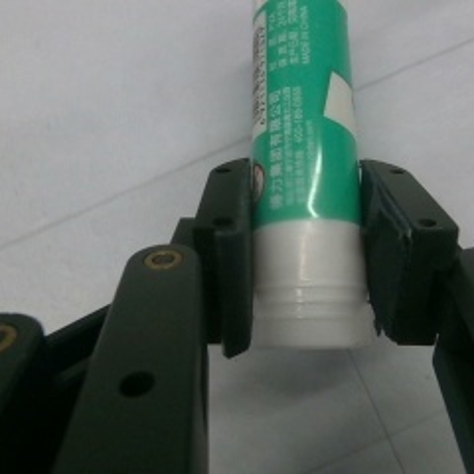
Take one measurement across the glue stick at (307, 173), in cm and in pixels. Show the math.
Physical size ≈ 2.1 cm
Edges: (253, 174), (358, 173)
Apparent size = sqrt((358 - 253)^2 + (174 - 173)^2) = 105 px
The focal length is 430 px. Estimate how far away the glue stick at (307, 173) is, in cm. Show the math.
Depth = focal length * physical size / apparent size = 430 * 2.1 / 105 = 8.6 cm
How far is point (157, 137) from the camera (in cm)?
13.4
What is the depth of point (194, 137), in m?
0.133
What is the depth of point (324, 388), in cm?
11.5
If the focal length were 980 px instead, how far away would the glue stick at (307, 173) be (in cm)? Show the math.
Depth = focal length * physical size / apparent size = 980 * 2.1 / 105 = 19.6 cm
